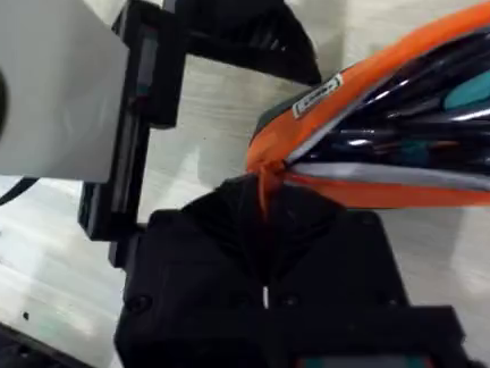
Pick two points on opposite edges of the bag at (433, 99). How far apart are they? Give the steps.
True span ~ 9.2 cm
Edge pixels: (431, 22), (437, 206)
Span in pixels = sqrt((437 - 431)**2 + (206 - 22)**2) = 184 px
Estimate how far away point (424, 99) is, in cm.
25.9
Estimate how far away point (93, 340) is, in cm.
38.0
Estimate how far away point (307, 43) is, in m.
0.240
